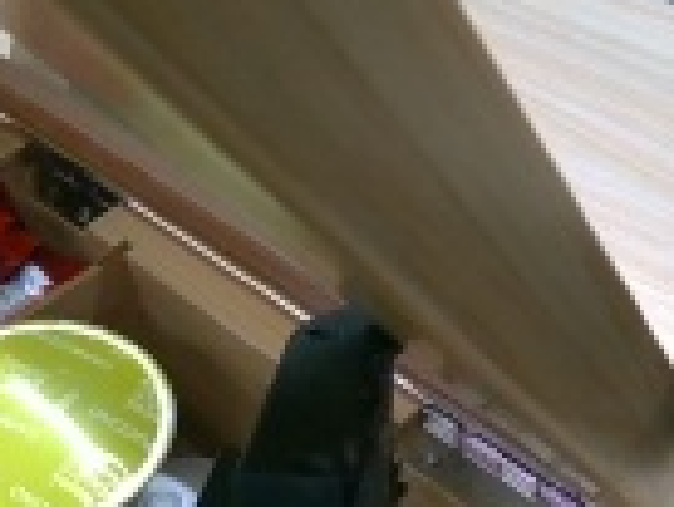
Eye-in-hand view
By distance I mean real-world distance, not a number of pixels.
Operator: How far is pixel (x=494, y=204) located from pixel (x=292, y=66)?
Robot: 2.0 centimetres
Operator: Which is at a greater distance from the camera, pixel (x=46, y=440) or pixel (x=651, y=455)?
Robot: pixel (x=46, y=440)
Operator: whats closer to the camera pixel (x=46, y=228) or pixel (x=292, y=66)
Robot: pixel (x=292, y=66)
Operator: Which is further off, pixel (x=366, y=455) or pixel (x=199, y=415)?
Robot: pixel (x=199, y=415)
Operator: How far does pixel (x=494, y=204) lie from the point of view of this shot?
Robot: 7.0 centimetres
Operator: What distance separates pixel (x=651, y=455) from pixel (x=46, y=228)?
Robot: 19.0 centimetres
